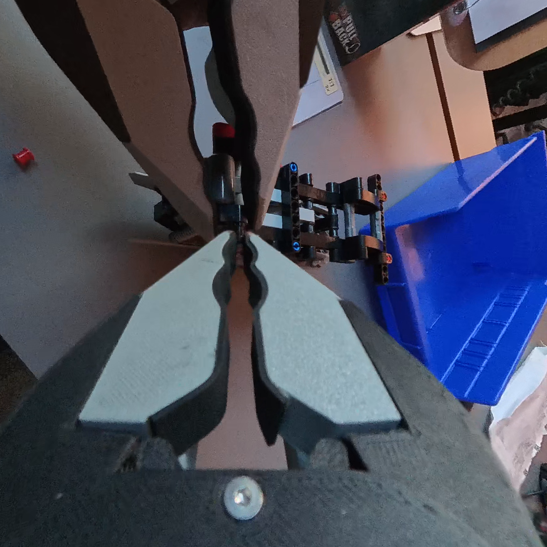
The z-distance from the camera to pixel (169,48) is 9.7 cm.
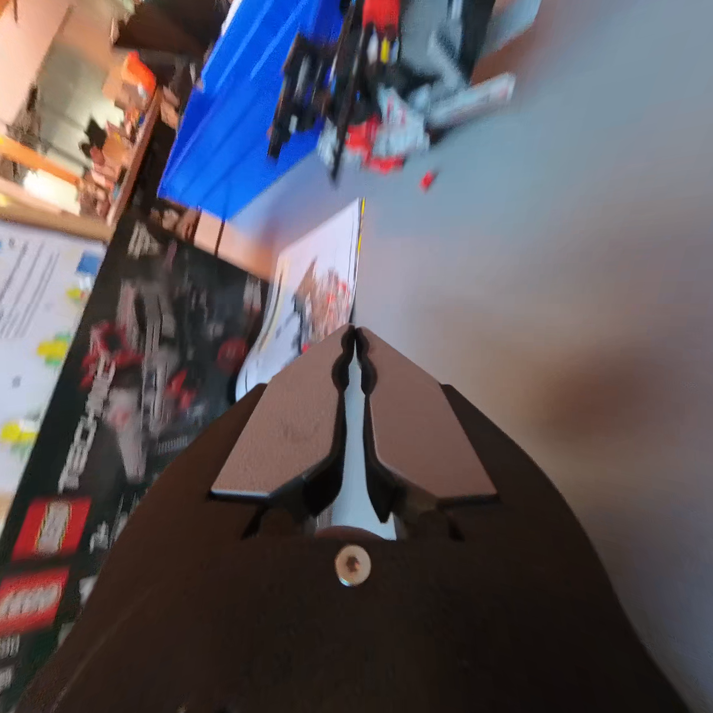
The z-distance from the camera to pixel (696,121) is 11.9 cm.
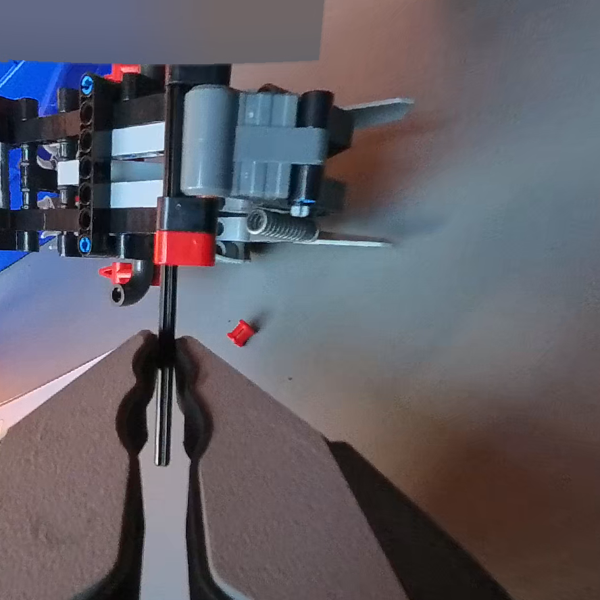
The z-distance from the camera to pixel (419,383) is 16.0 cm.
